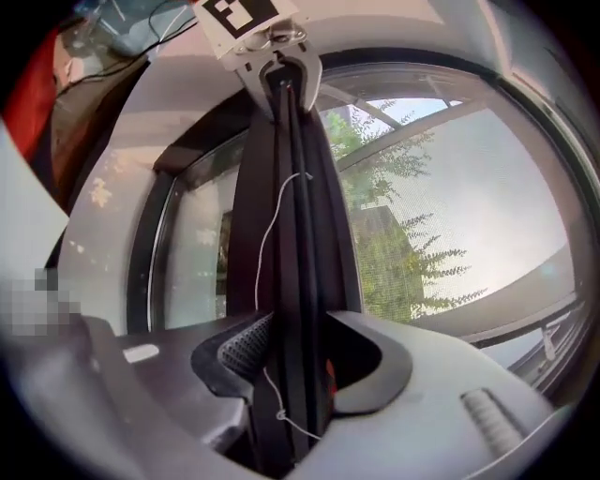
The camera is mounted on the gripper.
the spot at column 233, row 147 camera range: 41.3 centimetres
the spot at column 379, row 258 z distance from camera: 40.5 centimetres
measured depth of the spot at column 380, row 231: 41.4 centimetres
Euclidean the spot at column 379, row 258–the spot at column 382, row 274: 5.0 centimetres
